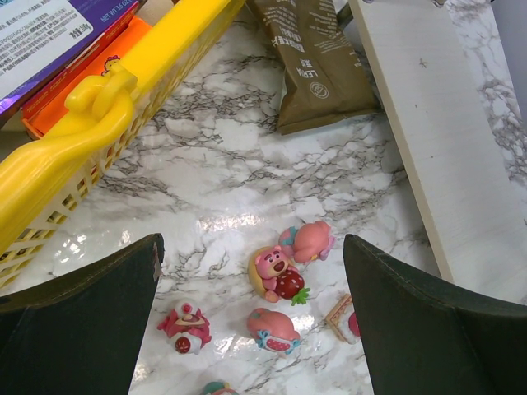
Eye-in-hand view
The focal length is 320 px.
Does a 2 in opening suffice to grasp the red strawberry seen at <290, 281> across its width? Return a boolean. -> True
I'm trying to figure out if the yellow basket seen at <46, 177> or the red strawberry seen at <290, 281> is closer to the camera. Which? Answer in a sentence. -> Between the yellow basket seen at <46, 177> and the red strawberry seen at <290, 281>, the one more in the foreground is the yellow basket.
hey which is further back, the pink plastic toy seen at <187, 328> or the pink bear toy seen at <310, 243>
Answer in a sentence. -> In this photo, of the pink plastic toy seen at <187, 328> and the pink bear toy seen at <310, 243>, the more distant one is the pink bear toy.
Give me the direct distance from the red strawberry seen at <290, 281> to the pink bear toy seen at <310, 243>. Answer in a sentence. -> The vector from the red strawberry seen at <290, 281> to the pink bear toy seen at <310, 243> has a length of 48 mm.
